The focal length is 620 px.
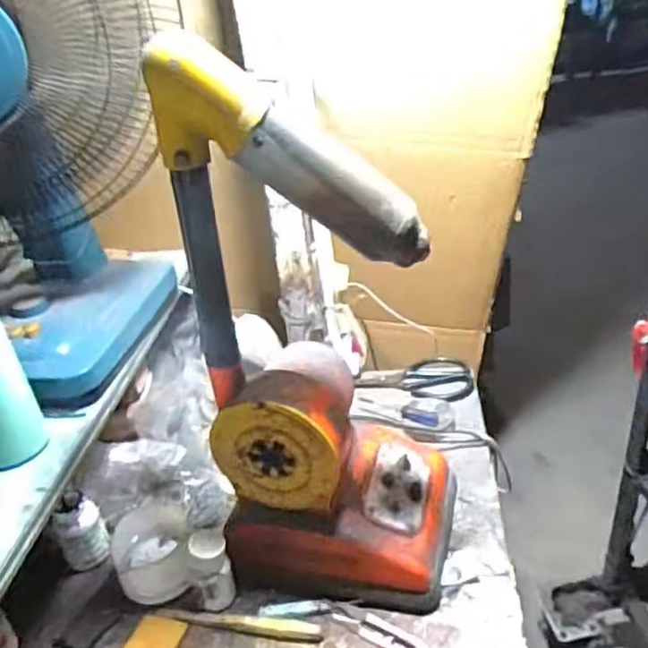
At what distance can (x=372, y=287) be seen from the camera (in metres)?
0.959

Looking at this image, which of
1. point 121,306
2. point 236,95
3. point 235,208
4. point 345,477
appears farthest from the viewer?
point 235,208

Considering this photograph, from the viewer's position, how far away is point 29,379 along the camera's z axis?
0.623 m

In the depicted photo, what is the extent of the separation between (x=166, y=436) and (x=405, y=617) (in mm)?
355

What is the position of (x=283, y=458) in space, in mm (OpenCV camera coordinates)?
(-39, 129, 597)

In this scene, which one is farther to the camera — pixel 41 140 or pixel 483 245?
pixel 483 245

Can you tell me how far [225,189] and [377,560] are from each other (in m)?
0.572

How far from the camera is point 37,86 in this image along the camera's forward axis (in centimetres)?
58.0

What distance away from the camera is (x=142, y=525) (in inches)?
27.62

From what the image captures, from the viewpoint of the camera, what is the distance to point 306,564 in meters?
0.640

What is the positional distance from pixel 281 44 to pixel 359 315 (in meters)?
0.422

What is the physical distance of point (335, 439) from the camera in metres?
0.583

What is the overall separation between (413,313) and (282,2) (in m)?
0.493

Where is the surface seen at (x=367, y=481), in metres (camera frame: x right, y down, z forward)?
(0.047, 0.171, 0.675)

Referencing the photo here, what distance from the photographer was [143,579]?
2.109ft

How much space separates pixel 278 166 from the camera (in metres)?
0.488

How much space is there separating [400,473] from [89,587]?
365 mm

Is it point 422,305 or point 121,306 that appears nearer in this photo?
point 121,306

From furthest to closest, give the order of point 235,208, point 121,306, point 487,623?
point 235,208
point 121,306
point 487,623

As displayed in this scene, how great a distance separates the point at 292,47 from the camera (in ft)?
2.530

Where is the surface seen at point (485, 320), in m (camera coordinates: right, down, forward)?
(0.268, -0.005, 1.030)

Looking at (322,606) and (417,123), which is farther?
(417,123)

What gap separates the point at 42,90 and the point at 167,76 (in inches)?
8.01
